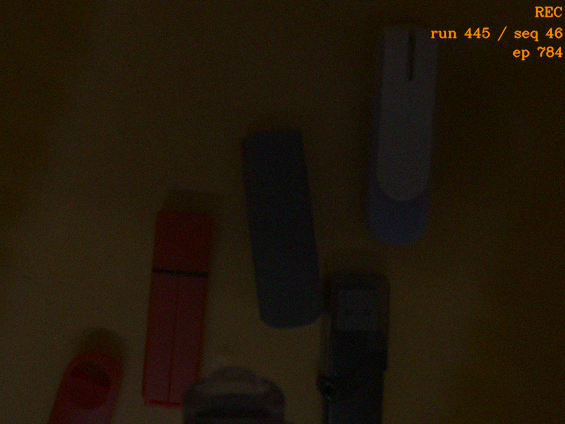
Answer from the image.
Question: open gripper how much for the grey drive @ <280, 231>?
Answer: 19 millimetres

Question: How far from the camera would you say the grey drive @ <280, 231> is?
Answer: 156 millimetres

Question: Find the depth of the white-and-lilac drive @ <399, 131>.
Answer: 151 millimetres

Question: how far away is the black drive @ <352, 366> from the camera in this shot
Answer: 159 millimetres

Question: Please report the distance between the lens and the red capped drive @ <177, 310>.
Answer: 157 millimetres

